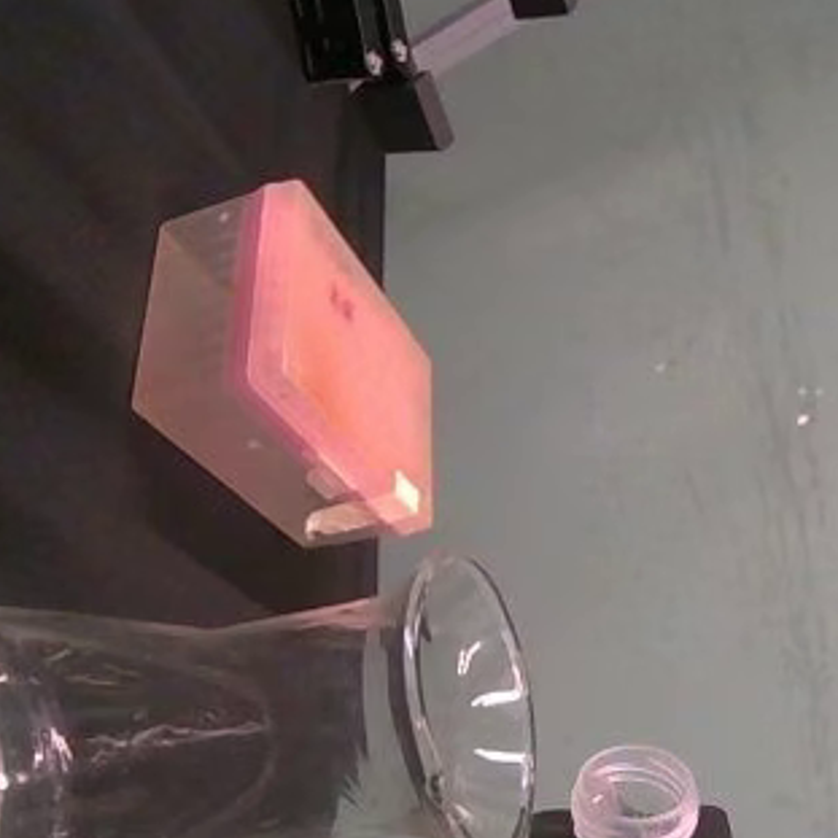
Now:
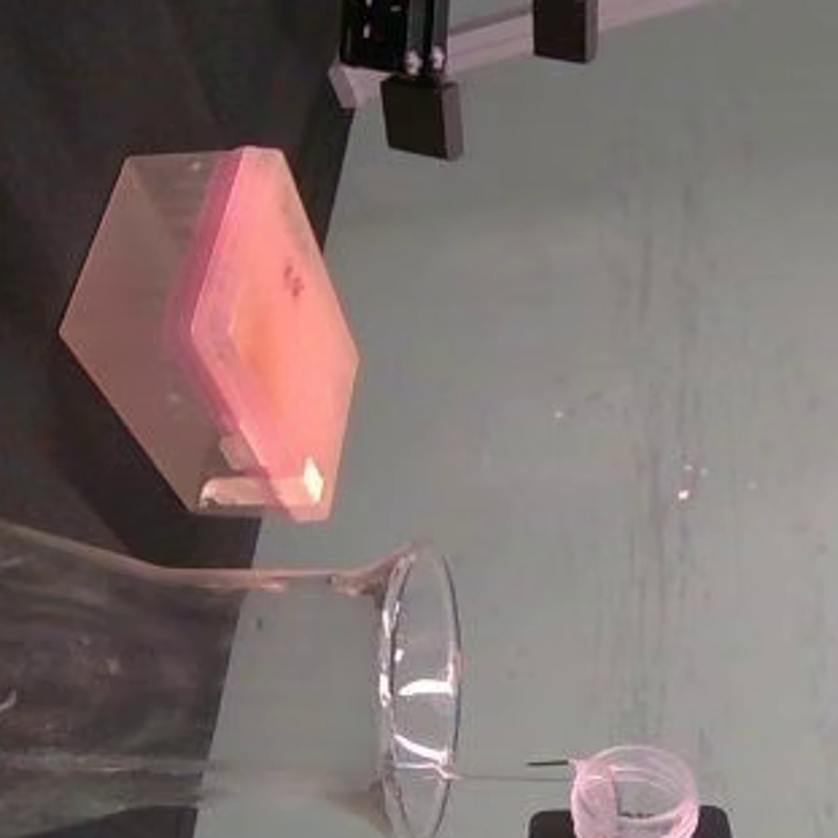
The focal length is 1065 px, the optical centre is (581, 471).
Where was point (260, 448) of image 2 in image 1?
[345, 474]
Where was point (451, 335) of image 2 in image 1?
[539, 314]
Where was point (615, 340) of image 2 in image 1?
[702, 281]
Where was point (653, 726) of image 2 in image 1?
[819, 658]
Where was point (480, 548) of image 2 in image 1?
[612, 517]
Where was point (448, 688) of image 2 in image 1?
[515, 692]
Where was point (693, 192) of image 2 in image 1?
[750, 111]
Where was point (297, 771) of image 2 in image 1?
[360, 810]
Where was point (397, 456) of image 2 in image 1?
[512, 444]
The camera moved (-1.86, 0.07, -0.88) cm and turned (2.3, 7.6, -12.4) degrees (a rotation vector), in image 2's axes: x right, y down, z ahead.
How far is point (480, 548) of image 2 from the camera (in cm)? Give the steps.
Same point in image 1: (612, 517)
Lens distortion: small
Without the rotation = (612, 517) rotated by (-2.3, -7.6, 12.4) degrees = (456, 550)
Disparity in x = 456 - 480 = -24 px
Pixels from centre = 456 - 581 = -125 px
Depth = (focal length * move right - pixels from centre * move ahead) / disparity = (1065 * (-1.86) - (-125) * (-0.88)) / (-24) = (-1980.9 - 110) / (-24) = -2090.9 / (-24) = 87.1 cm
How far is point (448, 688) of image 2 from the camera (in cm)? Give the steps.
Same point in image 1: (515, 692)
Lens distortion: small
Without the rotation = (515, 692) rotated by (-2.3, -7.6, 12.4) degrees = (319, 706)
Disparity in x = 319 - 448 = -129 px
Pixels from centre = 319 - 581 = -262 px
Depth = (focal length * move right - pixels from centre * move ahead) / disparity = (1065 * (-1.86) - (-262) * (-0.88)) / (-129) = (-1980.9 - 230.56) / (-129) = -2211.46 / (-129) = 17.1 cm
